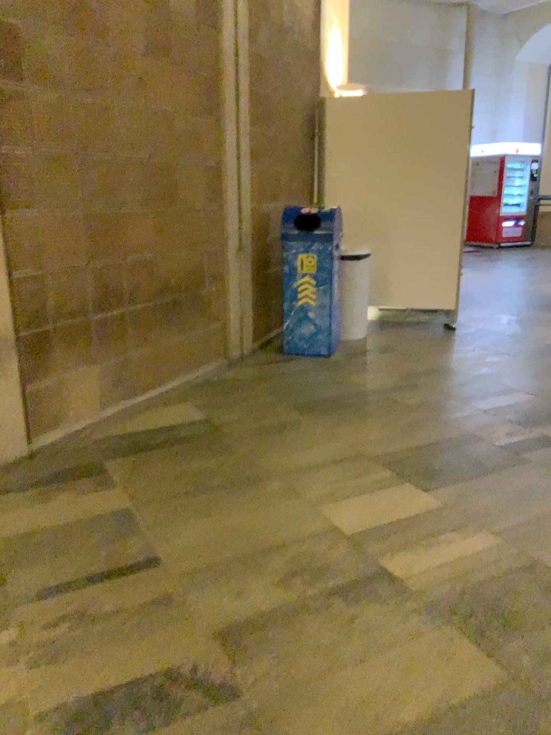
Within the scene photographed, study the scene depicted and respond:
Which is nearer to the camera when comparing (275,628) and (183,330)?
(275,628)

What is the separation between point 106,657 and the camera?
157 centimetres

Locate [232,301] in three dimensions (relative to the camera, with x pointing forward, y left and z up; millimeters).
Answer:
(4191, 286, 396)

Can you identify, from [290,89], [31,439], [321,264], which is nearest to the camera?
[31,439]

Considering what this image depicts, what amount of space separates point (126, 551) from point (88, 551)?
0.12 metres

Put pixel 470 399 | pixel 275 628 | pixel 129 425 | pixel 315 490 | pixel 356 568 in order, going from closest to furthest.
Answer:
pixel 275 628 → pixel 356 568 → pixel 315 490 → pixel 129 425 → pixel 470 399

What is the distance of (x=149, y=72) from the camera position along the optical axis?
3.18 meters

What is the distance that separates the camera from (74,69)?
8.98ft

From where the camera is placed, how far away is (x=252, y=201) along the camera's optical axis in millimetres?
4355

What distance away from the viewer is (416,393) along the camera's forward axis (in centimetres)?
359

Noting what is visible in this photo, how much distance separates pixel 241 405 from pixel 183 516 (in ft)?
4.04

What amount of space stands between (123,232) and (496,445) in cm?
212

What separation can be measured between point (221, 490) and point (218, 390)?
1.29 m

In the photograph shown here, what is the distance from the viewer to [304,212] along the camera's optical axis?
14.4 ft

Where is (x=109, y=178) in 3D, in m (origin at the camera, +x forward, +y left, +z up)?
(3.02, 0.81, 0.89)

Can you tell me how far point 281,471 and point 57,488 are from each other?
36.2 inches

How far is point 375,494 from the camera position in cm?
242

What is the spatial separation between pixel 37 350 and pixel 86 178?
2.76 ft

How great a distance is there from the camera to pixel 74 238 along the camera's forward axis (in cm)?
286

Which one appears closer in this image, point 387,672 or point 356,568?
point 387,672

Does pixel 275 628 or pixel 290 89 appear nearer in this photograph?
pixel 275 628

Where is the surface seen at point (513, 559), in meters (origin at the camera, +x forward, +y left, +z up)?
(1.96, -0.77, -0.64)

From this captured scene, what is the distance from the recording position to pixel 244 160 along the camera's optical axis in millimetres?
4121
